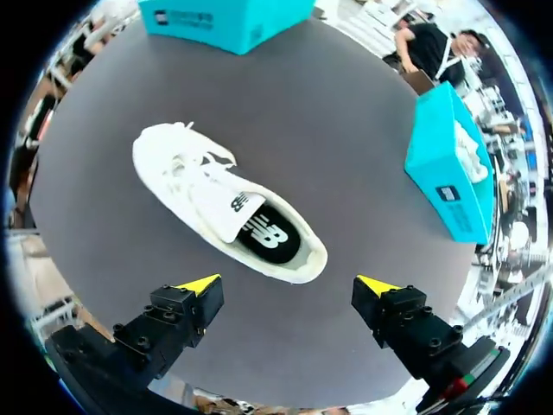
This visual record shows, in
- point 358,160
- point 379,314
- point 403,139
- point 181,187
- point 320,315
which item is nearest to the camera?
point 379,314

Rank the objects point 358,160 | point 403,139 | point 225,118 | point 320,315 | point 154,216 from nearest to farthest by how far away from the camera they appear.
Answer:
point 154,216
point 225,118
point 320,315
point 358,160
point 403,139

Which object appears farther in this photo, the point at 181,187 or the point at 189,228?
the point at 189,228

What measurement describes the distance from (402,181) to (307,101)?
25.4 centimetres

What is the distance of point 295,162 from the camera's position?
27.4 cm

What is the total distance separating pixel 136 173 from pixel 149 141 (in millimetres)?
91

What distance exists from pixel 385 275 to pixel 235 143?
0.367 meters

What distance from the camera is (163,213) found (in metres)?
0.223

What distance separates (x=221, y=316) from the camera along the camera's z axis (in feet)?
0.788

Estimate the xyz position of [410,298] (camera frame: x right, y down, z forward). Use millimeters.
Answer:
(56, 40, 63)

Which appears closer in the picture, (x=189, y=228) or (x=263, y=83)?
(x=189, y=228)

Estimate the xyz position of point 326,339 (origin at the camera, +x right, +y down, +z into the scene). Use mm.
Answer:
(72, 244, 284)

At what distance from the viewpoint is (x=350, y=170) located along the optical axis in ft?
0.977

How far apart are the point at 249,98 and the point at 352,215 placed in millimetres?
265

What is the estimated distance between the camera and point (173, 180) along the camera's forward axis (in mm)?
165

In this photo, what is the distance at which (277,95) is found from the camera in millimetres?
268

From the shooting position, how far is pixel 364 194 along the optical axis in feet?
0.999

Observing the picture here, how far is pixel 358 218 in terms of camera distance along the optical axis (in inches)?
11.82

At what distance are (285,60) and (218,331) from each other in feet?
1.688

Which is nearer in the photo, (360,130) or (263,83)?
(263,83)

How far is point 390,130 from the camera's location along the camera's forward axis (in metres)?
0.330

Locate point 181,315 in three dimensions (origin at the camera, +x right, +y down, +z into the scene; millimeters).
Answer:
(-48, 46, 61)

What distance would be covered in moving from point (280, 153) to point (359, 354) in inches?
18.12
